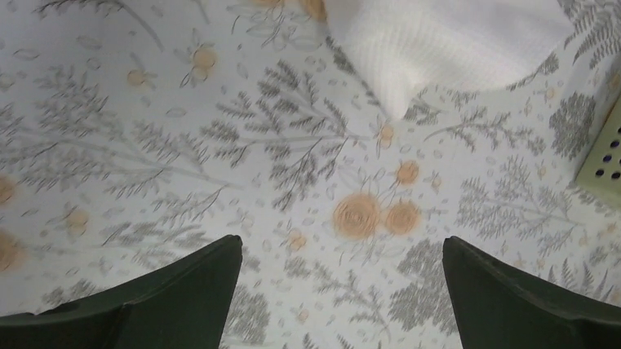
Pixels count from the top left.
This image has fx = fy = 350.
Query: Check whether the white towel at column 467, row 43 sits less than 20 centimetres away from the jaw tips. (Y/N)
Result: Y.
